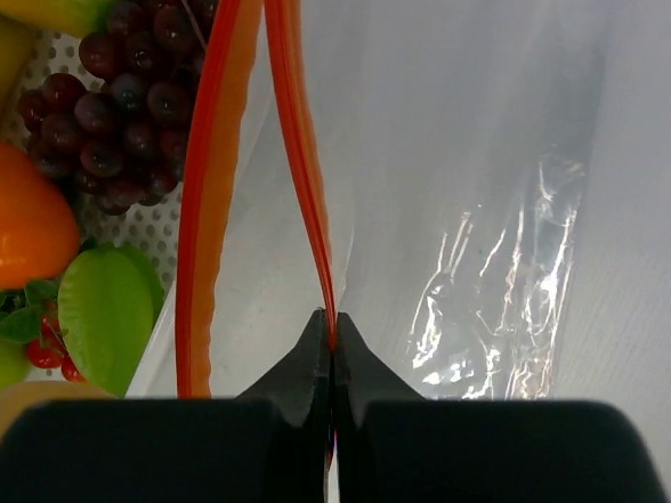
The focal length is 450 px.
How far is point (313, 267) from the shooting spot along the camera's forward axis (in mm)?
281

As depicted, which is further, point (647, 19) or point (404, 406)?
point (647, 19)

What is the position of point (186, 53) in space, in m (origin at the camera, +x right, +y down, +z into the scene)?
(-0.068, -0.090, 0.204)

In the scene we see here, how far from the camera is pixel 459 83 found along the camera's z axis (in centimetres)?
24.7

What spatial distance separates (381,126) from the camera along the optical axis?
0.257 metres

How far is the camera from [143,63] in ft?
0.683

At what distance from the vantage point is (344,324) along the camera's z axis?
128 mm

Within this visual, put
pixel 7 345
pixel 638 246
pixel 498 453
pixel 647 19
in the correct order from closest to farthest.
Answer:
pixel 498 453
pixel 647 19
pixel 638 246
pixel 7 345

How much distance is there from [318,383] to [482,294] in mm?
205

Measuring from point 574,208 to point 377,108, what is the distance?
0.412ft

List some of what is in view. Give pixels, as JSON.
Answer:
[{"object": "red-orange zipper", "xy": [306, 189]}]

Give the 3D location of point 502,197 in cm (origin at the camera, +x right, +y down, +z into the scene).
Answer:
(9.6, -3.1, 25.7)

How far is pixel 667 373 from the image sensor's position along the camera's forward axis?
266 millimetres

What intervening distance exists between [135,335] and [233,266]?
0.071m

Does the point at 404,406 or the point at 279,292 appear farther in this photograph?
the point at 279,292

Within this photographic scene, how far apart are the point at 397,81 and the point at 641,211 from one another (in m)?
0.155

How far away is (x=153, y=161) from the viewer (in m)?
0.235

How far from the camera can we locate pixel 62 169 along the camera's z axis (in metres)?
0.234
